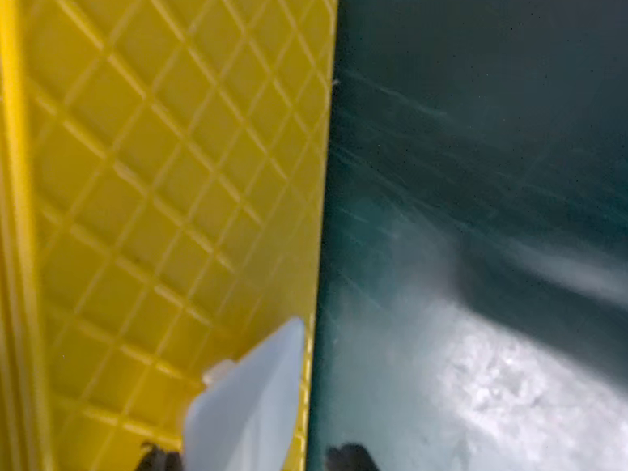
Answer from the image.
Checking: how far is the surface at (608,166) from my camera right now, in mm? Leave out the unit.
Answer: 98
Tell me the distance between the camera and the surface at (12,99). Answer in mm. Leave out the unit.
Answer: 60
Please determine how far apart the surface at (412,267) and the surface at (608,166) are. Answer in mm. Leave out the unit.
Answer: 41
